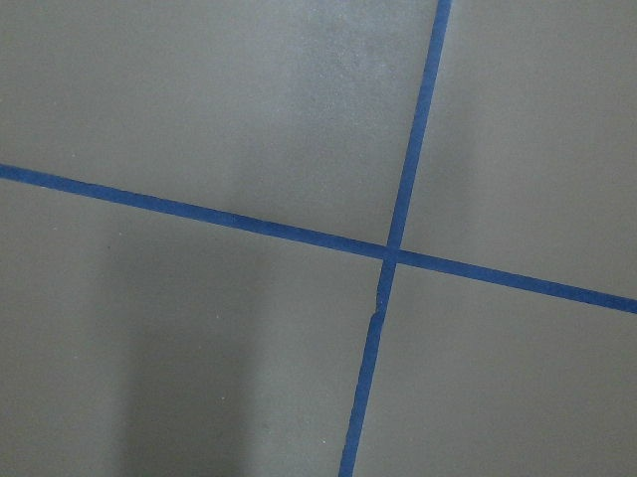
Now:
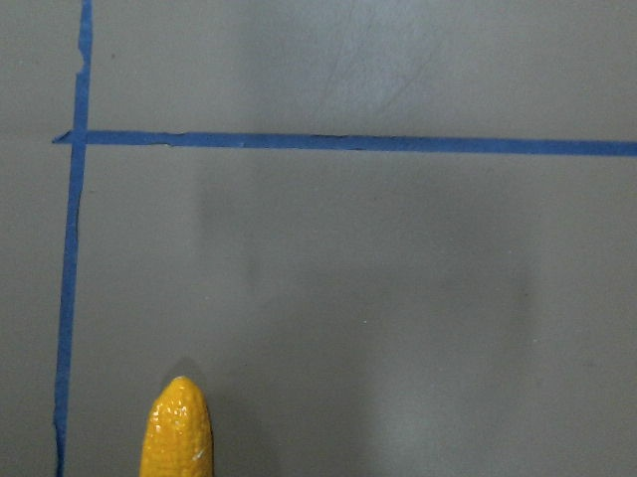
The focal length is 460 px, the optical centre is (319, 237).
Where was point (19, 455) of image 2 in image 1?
out of view
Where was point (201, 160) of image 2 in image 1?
out of view
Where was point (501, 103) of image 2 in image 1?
[232, 177]
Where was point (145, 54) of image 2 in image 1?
out of view
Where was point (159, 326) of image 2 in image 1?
out of view
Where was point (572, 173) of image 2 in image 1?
[283, 251]
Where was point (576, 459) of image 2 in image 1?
out of view
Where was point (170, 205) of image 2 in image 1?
out of view
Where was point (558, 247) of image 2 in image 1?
[257, 315]
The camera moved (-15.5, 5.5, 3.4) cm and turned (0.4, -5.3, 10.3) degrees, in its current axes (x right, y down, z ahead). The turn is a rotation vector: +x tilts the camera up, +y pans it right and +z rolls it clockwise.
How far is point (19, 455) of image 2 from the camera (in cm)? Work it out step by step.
Same point in image 1: out of view, so can't triangulate
Depth by eye: about 30.4 cm
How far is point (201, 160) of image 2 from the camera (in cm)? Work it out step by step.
Same point in image 1: out of view, so can't triangulate
Depth by eye: about 30.6 cm
